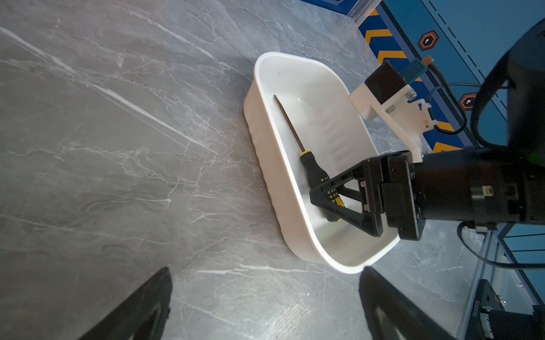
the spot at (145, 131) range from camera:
7.6 in
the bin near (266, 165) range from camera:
8.9 in
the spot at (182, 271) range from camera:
6.6 in
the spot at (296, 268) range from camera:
8.7 in
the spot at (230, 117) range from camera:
9.9 in
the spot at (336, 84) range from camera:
11.6 in
